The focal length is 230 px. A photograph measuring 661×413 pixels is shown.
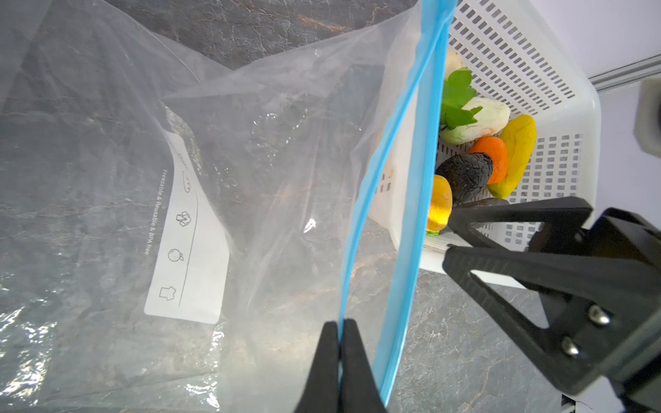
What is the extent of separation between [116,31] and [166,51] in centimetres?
3.1

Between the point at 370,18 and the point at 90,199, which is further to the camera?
the point at 370,18

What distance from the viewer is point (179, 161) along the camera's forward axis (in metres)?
0.190

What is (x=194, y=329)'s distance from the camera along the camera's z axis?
195 mm

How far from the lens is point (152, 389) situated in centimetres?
18.2

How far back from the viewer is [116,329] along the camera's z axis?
6.79 inches

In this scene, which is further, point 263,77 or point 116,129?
point 263,77

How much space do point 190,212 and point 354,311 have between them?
194mm

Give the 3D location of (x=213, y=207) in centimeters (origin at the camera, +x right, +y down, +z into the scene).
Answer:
(-10.5, 0.3, 20.2)

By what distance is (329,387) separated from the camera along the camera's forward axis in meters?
0.063

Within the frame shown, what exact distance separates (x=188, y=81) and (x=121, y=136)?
0.212 ft

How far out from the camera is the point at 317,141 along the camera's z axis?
246 millimetres

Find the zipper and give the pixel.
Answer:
[410, 178]

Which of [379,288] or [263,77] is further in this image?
[379,288]

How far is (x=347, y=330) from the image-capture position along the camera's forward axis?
3.29 inches

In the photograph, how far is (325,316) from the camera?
250 mm

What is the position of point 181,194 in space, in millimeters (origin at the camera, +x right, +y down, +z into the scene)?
(-126, -7, 191)

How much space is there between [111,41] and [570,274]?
1.022ft
